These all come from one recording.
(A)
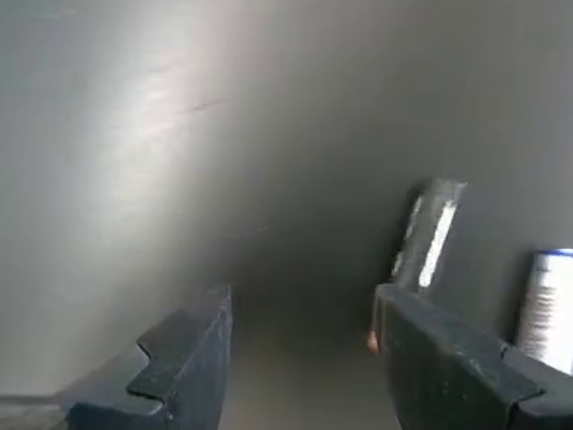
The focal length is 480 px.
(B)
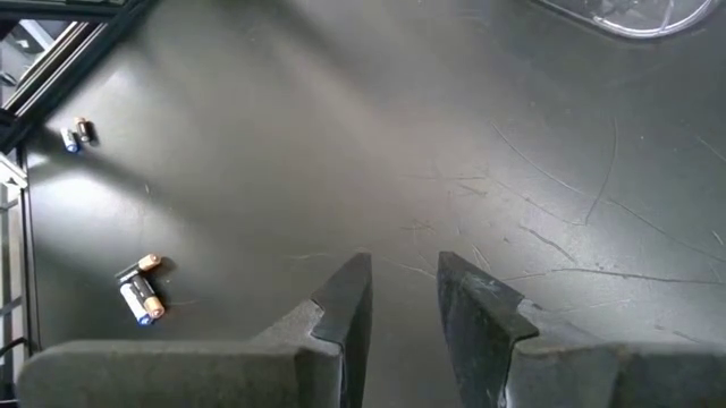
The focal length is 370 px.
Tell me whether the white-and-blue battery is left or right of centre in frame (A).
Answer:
right
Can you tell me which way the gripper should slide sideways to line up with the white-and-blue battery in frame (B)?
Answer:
left
